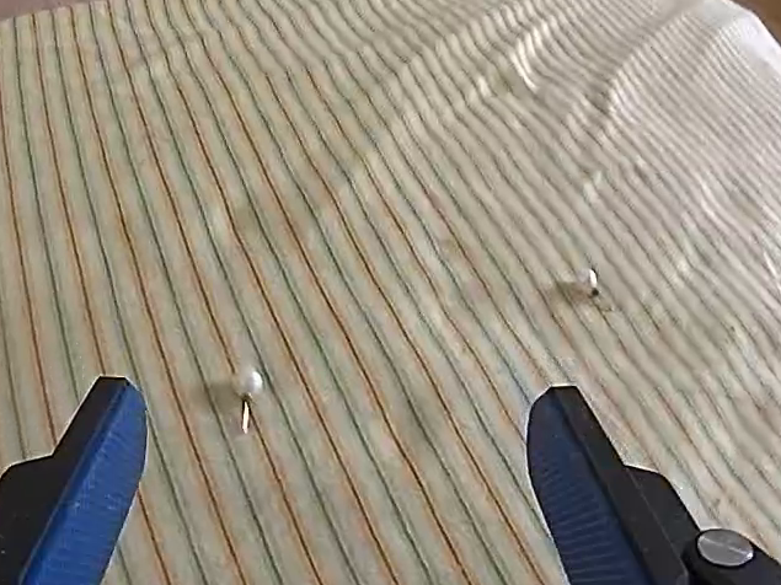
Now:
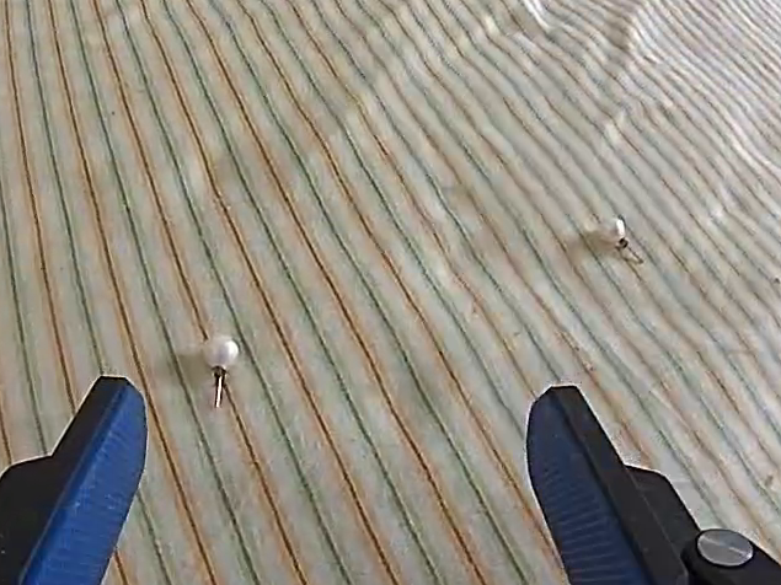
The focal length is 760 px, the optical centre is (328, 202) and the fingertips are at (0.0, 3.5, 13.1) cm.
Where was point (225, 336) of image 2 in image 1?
[250, 369]
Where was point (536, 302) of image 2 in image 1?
[517, 344]
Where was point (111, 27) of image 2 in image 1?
[137, 77]
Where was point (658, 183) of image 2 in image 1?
[629, 239]
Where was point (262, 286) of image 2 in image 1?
[281, 325]
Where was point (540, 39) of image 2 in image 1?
[528, 101]
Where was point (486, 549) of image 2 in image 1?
[471, 554]
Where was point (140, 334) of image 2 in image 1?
[176, 365]
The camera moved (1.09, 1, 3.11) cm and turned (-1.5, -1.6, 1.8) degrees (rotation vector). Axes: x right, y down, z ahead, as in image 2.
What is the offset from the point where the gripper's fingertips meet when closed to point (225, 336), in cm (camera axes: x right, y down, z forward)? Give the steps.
Same point in image 1: (250, 369)
Lens distortion: small
With the camera's turn undone = (250, 369) rotated by (1.5, 1.6, -1.8) degrees = (277, 350)
Disparity in x = 277 − 225 = 52 px
Pixels from centre = 277 − 328 = -51 px
Depth = (focal length × move right − pixels from centre × move ahead) / disparity = (760 × 1.09 − (-51) × 3.11) / 52 = (828.4 − (-158.61)) / 52 = 987.01 / 52 = 19.0 cm
Right of the camera = (x − centre x) × depth / focal length = (225 − 328) × 19.0 / 760 = -2.6 cm
Down from the camera = (y − centre y) × depth / focal length = (336 − 202) × 19.0 / 760 = 3.4 cm
Offset = (right, down, depth) − fingertips = (-2.6, 3.4, 19.0) − (0.0, 3.5, 13.1) = (-2.6, -0.1, 5.9) cm
Is that point where the fingertips would close? no
